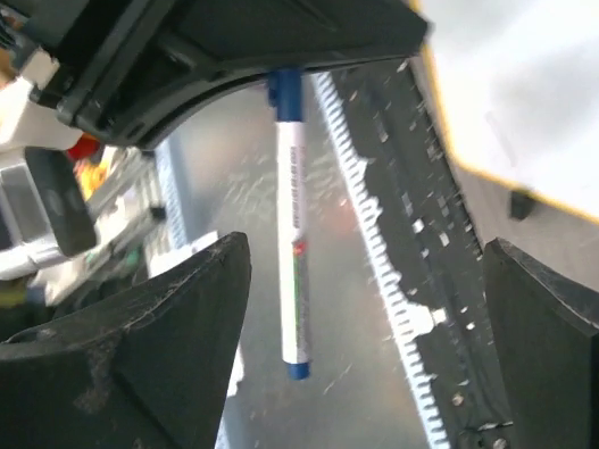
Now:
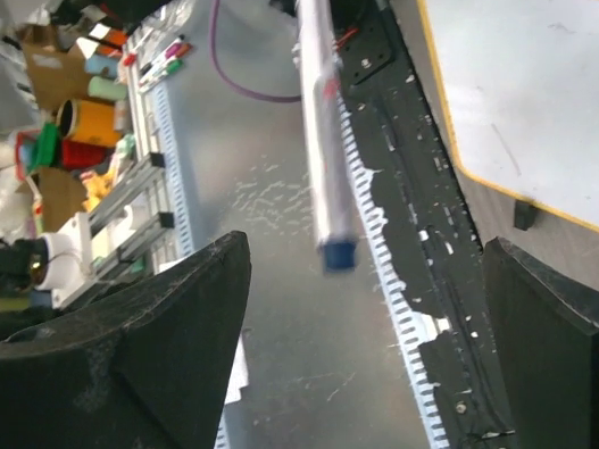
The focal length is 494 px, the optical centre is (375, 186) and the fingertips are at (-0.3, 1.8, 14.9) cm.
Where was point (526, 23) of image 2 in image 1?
[520, 7]
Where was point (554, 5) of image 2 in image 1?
out of view
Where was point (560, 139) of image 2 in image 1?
[557, 128]
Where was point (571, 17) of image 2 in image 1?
[566, 1]
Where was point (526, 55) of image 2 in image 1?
[521, 41]
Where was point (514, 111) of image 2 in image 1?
[509, 99]
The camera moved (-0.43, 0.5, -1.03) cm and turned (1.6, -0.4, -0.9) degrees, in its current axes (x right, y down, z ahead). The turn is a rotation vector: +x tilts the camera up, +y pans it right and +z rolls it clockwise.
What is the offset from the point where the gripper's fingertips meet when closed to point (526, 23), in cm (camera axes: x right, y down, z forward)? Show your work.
In image 1: (520, 7)
Lens distortion: small
Corrected for the turn = (520, 7) rotated by (-1.6, 0.4, 0.9) degrees = (525, 24)
Parallax in x = 525 - 526 = -1 px, too small to triangulate
Depth ~ 30.8 cm
Right of the camera ~ 9.5 cm
Down from the camera ~ -10.3 cm
Offset = (right, down, depth) - fingertips = (9.5, -10.3, 30.8) - (-0.3, 1.8, 14.9) = (9.8, -12.1, 15.9) cm
Is that point where the fingertips would close? no
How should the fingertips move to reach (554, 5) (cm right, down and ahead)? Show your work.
In image 1: out of view, so can't triangulate
Depth ~ 28.7 cm
Right of the camera ~ 10.5 cm
Down from the camera ~ -10.7 cm
Offset = (right, down, depth) - fingertips = (10.5, -10.7, 28.7) - (-0.3, 1.8, 14.9) = (10.8, -12.5, 13.8) cm
Is that point where the fingertips would close? no
